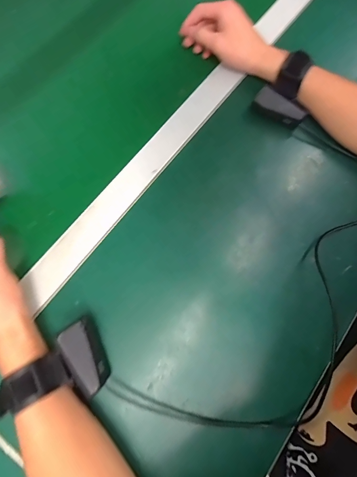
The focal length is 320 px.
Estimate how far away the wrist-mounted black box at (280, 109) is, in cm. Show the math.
Edges: (256, 94), (301, 123)
True size ≈ 7.2 cm
Size in the image = √((301 - 256)² + (123 - 94)²) = 54 px
Depth = focal length × true size / size in the image = 320 × 7.2 / 54 = 42.7 cm
